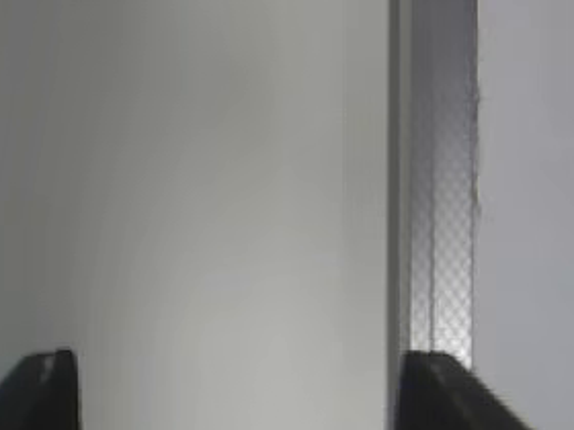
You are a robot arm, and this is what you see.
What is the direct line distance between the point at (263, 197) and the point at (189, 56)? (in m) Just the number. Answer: 0.043
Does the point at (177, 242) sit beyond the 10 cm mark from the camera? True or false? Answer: True.
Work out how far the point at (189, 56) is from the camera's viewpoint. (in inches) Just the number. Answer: 10.5
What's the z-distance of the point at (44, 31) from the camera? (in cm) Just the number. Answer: 26.3
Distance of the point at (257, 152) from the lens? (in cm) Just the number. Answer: 26.8
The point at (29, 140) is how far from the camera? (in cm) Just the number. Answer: 26.4
